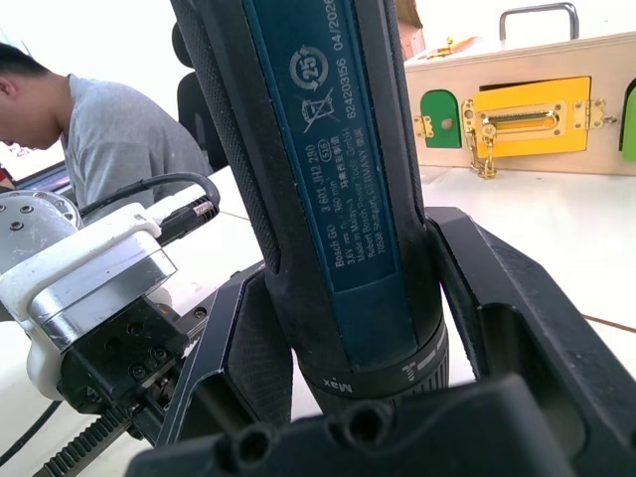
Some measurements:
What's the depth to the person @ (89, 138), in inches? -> 32.1 inches
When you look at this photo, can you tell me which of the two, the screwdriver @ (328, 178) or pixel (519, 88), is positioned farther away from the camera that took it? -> pixel (519, 88)
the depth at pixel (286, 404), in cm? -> 7.7 centimetres
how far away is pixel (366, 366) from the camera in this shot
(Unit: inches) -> 3.0 inches
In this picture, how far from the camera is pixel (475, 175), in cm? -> 42.9 centimetres
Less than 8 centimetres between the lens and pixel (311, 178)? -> yes
